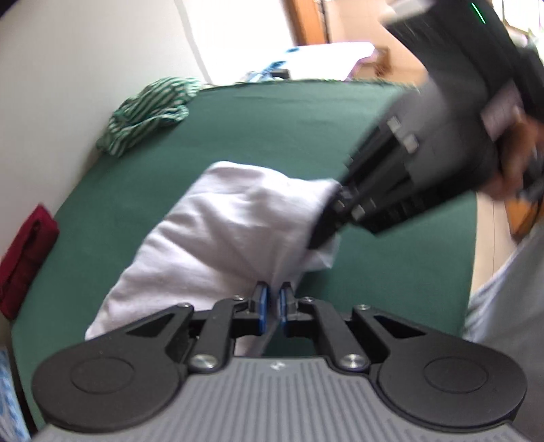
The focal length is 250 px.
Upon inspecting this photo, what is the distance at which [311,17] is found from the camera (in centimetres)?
115.0

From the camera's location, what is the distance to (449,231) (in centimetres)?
19.1

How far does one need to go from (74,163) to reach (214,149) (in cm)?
47.6

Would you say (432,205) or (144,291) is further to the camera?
(144,291)

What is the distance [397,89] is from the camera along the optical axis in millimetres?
353

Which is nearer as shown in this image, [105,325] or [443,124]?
[443,124]

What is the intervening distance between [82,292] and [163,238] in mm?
222

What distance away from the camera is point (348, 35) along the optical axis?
6.590 feet

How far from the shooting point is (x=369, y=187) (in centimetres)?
13.8

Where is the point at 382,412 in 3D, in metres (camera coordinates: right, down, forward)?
(0.024, 0.042, 0.043)

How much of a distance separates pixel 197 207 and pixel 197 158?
20.8 centimetres

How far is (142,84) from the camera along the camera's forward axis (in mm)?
606

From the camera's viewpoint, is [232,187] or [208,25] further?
[208,25]

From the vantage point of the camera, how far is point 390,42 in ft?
6.077

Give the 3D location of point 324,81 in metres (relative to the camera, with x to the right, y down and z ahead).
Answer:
(0.089, -0.287, 0.426)

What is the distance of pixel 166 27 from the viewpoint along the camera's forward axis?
58.0 centimetres

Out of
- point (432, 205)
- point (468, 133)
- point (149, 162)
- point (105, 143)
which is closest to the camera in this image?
point (468, 133)

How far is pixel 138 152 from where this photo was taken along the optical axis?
0.472 m

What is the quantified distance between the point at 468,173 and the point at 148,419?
0.440 feet

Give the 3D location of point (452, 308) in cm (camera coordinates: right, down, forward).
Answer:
(13.3, 6.1, 15.4)

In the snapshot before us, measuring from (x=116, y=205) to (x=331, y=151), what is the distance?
0.360 m

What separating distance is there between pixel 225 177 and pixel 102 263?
244mm

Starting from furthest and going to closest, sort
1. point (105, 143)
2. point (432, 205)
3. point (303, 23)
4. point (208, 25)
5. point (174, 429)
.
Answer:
1. point (303, 23)
2. point (208, 25)
3. point (105, 143)
4. point (432, 205)
5. point (174, 429)
